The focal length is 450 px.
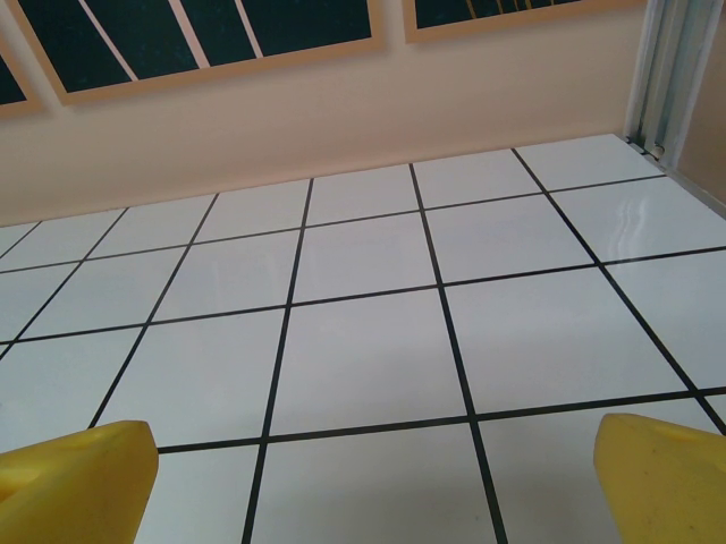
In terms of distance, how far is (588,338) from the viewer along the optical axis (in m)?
0.23

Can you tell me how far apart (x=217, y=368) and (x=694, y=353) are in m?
0.25

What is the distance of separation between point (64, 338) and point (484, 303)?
283mm

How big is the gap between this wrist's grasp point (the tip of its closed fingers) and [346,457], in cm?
11.9

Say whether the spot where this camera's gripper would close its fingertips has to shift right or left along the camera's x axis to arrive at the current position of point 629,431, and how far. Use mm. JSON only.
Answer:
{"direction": "right", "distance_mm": 47}

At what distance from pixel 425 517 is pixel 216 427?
113 mm

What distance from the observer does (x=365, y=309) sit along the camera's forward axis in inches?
11.02

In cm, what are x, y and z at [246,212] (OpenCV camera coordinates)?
(-10.8, -6.0, 41.7)

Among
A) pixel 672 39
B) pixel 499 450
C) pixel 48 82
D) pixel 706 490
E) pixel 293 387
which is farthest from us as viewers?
pixel 48 82

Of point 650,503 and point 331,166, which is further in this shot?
point 331,166

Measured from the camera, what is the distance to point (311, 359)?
0.25 m

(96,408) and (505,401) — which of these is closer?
(505,401)

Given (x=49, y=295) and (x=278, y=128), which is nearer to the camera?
(x=49, y=295)

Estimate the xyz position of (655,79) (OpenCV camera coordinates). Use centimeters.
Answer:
(27.8, -18.7, 42.1)

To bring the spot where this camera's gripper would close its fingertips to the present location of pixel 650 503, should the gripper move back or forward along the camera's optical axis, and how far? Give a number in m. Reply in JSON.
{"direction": "back", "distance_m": 0.017}

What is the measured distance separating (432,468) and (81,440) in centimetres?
14.7

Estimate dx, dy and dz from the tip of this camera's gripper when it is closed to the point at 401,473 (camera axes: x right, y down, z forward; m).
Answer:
(0.014, 0.050, 0.099)

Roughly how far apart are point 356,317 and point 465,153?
0.28m

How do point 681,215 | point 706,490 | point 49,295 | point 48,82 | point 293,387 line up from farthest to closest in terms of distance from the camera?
point 48,82 > point 49,295 > point 681,215 > point 293,387 > point 706,490

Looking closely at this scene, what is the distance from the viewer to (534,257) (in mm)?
295

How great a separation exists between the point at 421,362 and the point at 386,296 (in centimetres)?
6.1

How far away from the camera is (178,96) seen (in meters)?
0.44

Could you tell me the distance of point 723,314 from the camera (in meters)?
0.23

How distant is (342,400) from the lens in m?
0.23

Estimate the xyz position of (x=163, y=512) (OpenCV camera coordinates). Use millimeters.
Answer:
(-87, 103, 194)

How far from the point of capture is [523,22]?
1.340 ft

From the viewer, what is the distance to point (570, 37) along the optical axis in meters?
0.42
